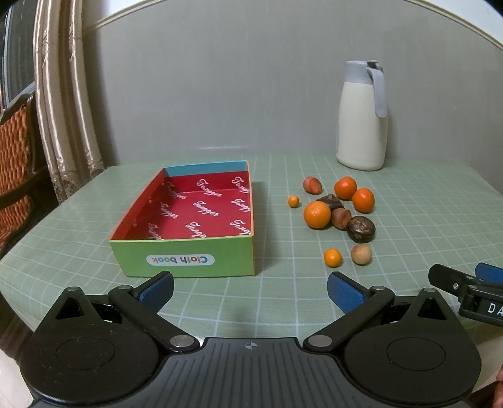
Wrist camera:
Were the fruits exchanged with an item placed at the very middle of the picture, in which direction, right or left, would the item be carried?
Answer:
right
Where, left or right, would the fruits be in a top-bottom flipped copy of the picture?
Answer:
right
